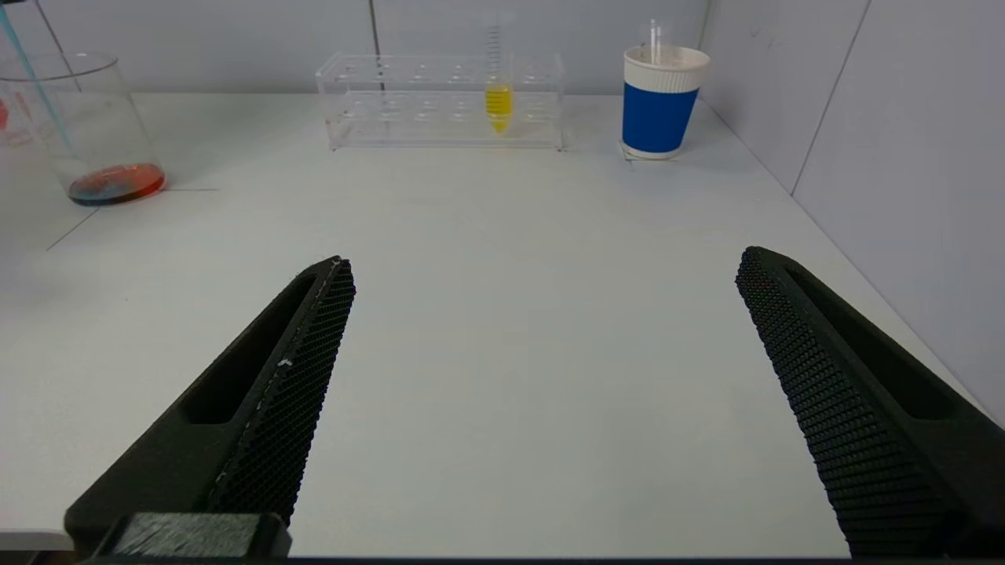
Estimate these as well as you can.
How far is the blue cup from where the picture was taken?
45.0 cm
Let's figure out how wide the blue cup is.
6.3 cm
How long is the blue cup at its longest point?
10.7 cm
